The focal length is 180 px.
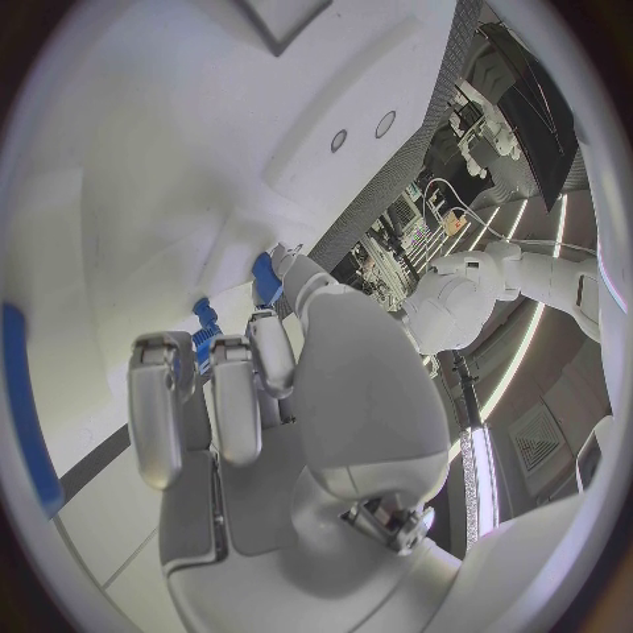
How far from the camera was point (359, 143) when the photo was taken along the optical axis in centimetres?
10.4

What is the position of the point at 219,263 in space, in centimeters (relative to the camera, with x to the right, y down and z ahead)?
(-5.9, -2.8, 10.4)

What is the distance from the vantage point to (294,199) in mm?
113

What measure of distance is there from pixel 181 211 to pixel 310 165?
0.076 m

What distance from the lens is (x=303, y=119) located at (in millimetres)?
63

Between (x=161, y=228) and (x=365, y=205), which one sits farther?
(x=365, y=205)

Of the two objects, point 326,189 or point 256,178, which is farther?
point 326,189

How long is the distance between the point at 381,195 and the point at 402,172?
0.073 meters

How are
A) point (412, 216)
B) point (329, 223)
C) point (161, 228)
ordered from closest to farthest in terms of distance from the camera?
1. point (161, 228)
2. point (329, 223)
3. point (412, 216)

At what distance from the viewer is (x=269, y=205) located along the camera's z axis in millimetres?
99

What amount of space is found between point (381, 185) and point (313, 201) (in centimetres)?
23.6

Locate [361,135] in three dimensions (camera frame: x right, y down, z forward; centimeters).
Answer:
(3.6, -10.2, 9.7)

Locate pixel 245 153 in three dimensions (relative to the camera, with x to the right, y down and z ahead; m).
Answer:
(-0.027, -0.055, 0.060)

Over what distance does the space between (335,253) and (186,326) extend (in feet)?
1.239

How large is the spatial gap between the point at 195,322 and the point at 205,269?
57mm

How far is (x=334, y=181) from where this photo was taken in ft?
0.422

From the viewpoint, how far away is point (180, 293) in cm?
9.2

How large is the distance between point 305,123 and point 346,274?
1762mm

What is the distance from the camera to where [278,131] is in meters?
0.061

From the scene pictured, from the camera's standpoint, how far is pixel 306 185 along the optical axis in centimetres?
10.8

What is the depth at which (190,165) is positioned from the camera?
4.6 cm

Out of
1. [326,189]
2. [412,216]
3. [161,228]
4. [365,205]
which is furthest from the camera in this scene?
[412,216]

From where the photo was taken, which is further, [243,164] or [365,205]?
[365,205]
